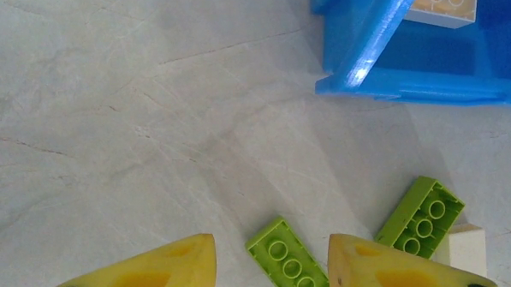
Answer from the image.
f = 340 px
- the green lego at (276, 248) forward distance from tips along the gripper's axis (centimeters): 9.5
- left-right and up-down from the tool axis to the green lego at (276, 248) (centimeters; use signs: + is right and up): [0.5, -9.8]
